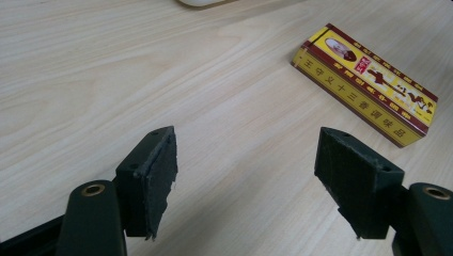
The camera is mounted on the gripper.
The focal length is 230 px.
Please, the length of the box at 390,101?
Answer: ~11.9 cm
